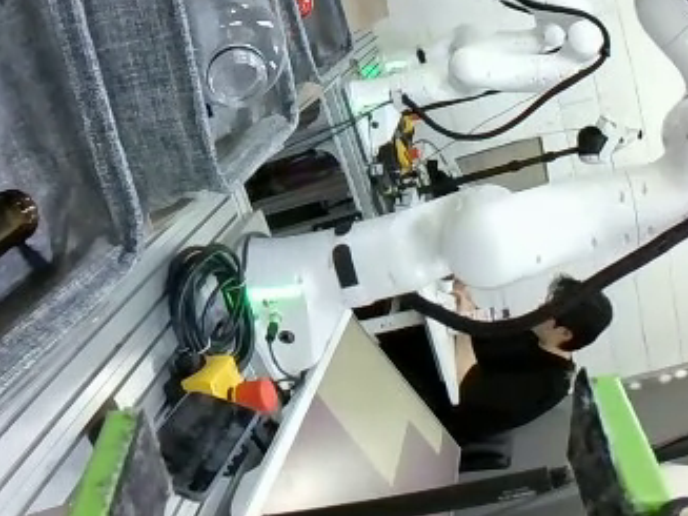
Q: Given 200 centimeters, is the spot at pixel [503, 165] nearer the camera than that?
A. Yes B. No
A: B
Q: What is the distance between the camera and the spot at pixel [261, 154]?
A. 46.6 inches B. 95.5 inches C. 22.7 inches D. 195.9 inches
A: C
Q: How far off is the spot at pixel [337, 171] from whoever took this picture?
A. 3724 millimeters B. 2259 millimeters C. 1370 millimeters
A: B
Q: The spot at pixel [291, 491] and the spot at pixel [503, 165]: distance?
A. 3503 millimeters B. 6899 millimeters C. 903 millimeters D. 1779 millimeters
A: D
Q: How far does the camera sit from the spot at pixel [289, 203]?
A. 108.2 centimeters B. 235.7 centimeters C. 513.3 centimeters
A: B
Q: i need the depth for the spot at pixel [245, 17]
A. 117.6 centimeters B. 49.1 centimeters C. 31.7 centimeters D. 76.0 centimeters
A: B
